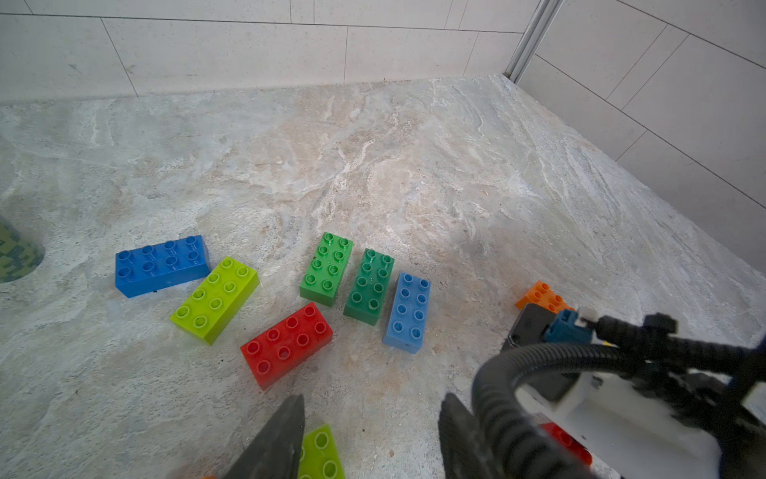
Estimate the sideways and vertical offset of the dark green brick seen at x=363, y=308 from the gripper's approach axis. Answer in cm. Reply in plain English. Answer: In the end effector's frame, pointing the fingers straight at the dark green brick seen at x=363, y=308 calls for a shift of 0.8 cm left and 5.8 cm down.
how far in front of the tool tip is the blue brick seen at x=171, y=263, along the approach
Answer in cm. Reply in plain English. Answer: Along the gripper's pointing direction, the blue brick seen at x=171, y=263 lies ahead of the fingertips by 13.0 cm.
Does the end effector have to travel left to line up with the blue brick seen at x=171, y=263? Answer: yes
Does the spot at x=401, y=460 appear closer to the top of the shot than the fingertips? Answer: No.
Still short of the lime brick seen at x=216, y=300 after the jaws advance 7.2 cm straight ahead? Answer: yes
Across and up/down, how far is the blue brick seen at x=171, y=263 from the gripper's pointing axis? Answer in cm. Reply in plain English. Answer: In the gripper frame, pointing the fingers straight at the blue brick seen at x=171, y=263 calls for a shift of 16.5 cm left and 2.0 cm down.
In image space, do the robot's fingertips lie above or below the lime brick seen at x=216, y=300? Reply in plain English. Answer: In the photo, the robot's fingertips are below the lime brick seen at x=216, y=300.
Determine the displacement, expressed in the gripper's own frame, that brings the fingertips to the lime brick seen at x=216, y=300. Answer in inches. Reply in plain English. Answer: In gripper coordinates, the offset from the fingertips to the lime brick seen at x=216, y=300 is 4.8 in left, 1.5 in down and 4.3 in forward.
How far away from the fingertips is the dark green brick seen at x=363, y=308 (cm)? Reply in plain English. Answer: Right now, the dark green brick seen at x=363, y=308 is 13.6 cm from the gripper tips.
